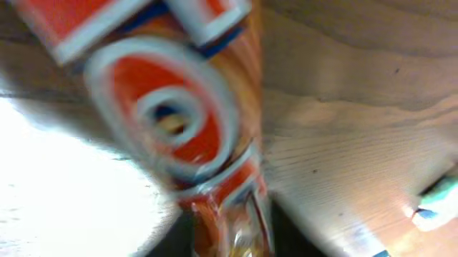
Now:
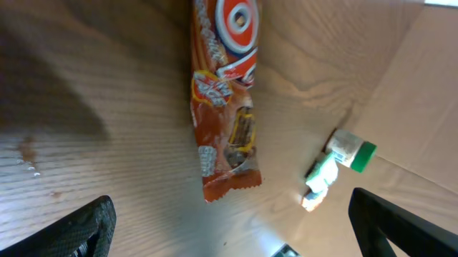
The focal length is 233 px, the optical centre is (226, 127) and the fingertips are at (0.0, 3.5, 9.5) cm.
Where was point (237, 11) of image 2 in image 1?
[156, 107]
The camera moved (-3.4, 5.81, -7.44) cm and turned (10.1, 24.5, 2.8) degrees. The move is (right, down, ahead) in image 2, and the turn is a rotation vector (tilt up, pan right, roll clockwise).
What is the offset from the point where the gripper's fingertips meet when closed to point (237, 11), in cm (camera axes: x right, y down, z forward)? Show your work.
Match in image 1: (156, 107)
Lens distortion: small
Corrected for the turn = (156, 107) rotated by (-10.1, -24.5, -2.8) degrees = (21, 156)
Disparity in x = 21 - 237 = -216 px
Pixels from centre = 21 - 226 = -205 px
Depth = (focal length * move right - pixels from centre * move ahead) / disparity = (233 * (-3.4) - (-205) * (-7.44)) / (-216) = (-792.2 - 1525.2) / (-216) = -2317.4 / (-216) = 10.7 cm
Right of the camera = (x - centre x) * depth / focal length = (237 - 226) * 10.7 / 233 = 0.5 cm
Down from the camera = (y - centre y) * depth / focal length = (11 - 127) * 10.7 / 233 = -5.3 cm
Offset = (right, down, depth) - fingertips = (0.5, -5.3, 10.7) - (0.0, 3.5, 9.5) = (0.5, -8.8, 1.2) cm
Between the fingers? no
